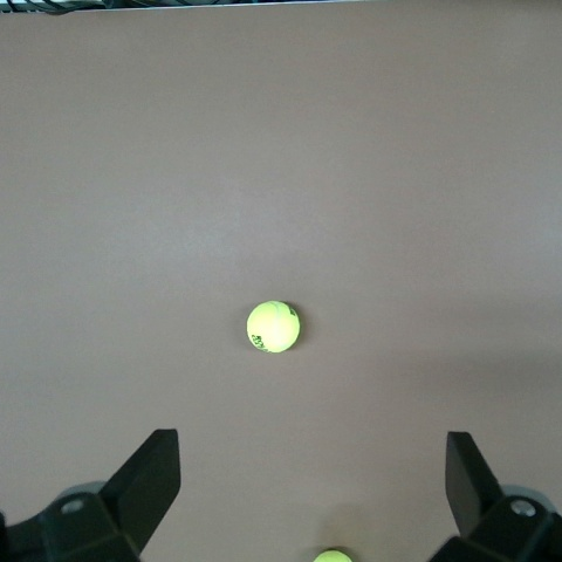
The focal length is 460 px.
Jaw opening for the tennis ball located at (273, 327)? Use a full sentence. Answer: The real width of the tennis ball located at (273, 327) is roughly 6.6 cm.
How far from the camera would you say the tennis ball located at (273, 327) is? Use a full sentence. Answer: The tennis ball located at (273, 327) lies at roughly 57.8 cm from the camera.
